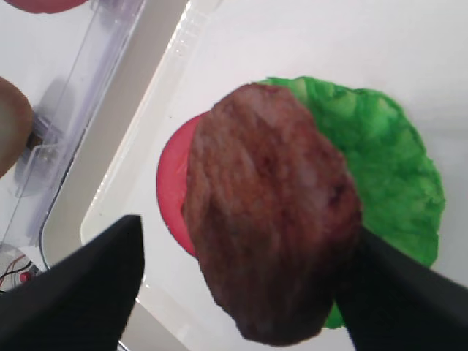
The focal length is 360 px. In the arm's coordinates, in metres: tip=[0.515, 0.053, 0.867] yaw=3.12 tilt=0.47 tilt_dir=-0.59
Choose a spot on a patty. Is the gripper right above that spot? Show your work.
Patty: pixel (274, 220)
Where the gripper would land: (234, 237)
Error right in the image: about 0.019 m
Error up in the image: about 0.013 m
Image right, in the arm's axes = (cos(yaw), sin(yaw)) = (cos(3.12), sin(3.12)) = (-1.000, 0.022)
Image up, in the arm's axes = (-sin(yaw), cos(yaw)) = (-0.022, -1.000)
Move = error right * image right + error up * image up = 0.019 * (-1.000, 0.022) + 0.013 * (-0.022, -1.000) = (-0.019, -0.013) m
New position = tip + move = (0.515, 0.053) + (-0.019, -0.013) = (0.496, 0.040) m
Distance to move = sqrt((-0.019)^2 + (-0.013)^2) = 0.023 m
Lined up (within 0.02 m)? 0.023 >= 0.02, so no
